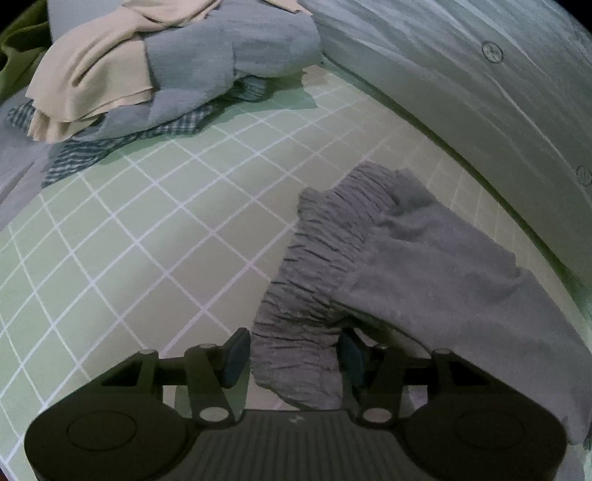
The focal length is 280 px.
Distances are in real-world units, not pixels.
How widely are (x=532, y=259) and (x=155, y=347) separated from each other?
1.531 feet

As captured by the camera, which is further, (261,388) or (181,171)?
(181,171)

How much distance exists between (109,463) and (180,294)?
0.148 meters

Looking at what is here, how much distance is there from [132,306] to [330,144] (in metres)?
0.248

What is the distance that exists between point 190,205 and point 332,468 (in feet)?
0.685

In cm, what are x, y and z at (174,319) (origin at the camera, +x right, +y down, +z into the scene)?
(-7.9, 3.3, 16.8)

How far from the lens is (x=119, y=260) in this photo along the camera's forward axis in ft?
0.573

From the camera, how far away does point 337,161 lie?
0.882ft

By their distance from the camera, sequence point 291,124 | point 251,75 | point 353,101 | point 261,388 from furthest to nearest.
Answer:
1. point 353,101
2. point 291,124
3. point 251,75
4. point 261,388

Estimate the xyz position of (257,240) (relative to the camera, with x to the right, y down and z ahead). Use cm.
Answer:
(-2.8, -2.2, 20.8)

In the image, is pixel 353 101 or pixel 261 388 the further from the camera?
pixel 353 101

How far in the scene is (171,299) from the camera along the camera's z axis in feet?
0.568

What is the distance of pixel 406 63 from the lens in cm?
28.2

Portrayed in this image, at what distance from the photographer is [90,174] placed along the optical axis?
0.199 meters

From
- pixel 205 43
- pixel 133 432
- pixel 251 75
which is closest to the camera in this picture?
pixel 133 432

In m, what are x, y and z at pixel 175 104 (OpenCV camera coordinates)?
(-0.116, -0.160, 0.215)

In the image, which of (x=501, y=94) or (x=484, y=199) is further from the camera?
(x=484, y=199)

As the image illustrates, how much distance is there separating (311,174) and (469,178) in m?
0.258

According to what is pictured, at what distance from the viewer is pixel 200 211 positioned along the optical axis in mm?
207

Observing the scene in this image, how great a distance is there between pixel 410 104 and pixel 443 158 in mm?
97

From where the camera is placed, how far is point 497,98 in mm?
225

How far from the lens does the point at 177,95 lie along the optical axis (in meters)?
0.213

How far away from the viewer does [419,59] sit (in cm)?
26.2
